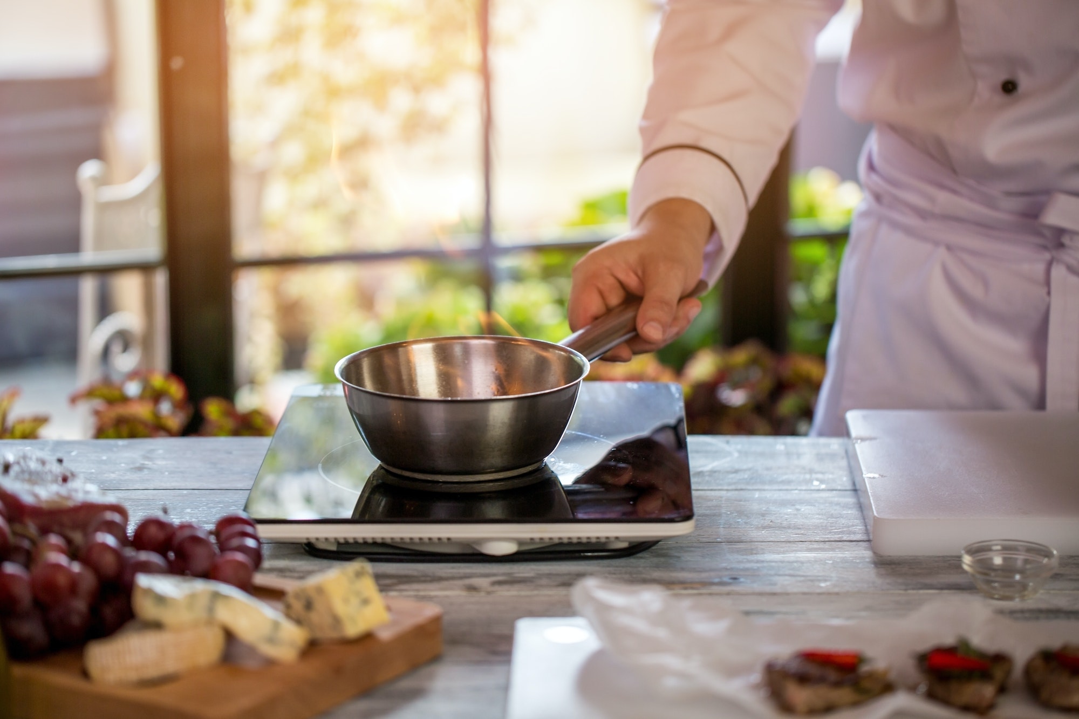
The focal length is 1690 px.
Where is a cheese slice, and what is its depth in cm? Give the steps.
Location: (218, 609)
Edge pixels: (136, 585), (306, 641)
Apparent size = sqrt((306 - 136)^2 + (641 - 585)^2) = 179 px
Actual size ≈ 9.6 cm
Depth = focal length * actual size / apparent size = 1690 * 9.6 / 179 = 90.6 cm
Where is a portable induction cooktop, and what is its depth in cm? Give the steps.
Location: (494, 515)
Edge pixels: (248, 495), (688, 476)
Apparent size = sqrt((688 - 248)^2 + (495 - 476)^2) = 440 px
Actual size ≈ 29.2 cm
Depth = focal length * actual size / apparent size = 1690 * 29.2 / 440 = 112.2 cm
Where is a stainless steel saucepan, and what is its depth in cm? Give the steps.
Location: (472, 397)
Edge pixels: (356, 425), (634, 335)
Apparent size = sqrt((634 - 356)^2 + (425 - 335)^2) = 292 px
Actual size ≈ 19.6 cm
Depth = focal length * actual size / apparent size = 1690 * 19.6 / 292 = 113.4 cm
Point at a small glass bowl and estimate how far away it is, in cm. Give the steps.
Location: (1009, 568)
Edge pixels: (962, 566), (1055, 569)
Apparent size = sqrt((1055 - 962)^2 + (569 - 566)^2) = 93 px
Actual size ≈ 5.7 cm
Depth = focal length * actual size / apparent size = 1690 * 5.7 / 93 = 103.6 cm
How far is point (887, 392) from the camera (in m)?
1.56
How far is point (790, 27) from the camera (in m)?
1.53
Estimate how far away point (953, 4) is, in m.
1.44
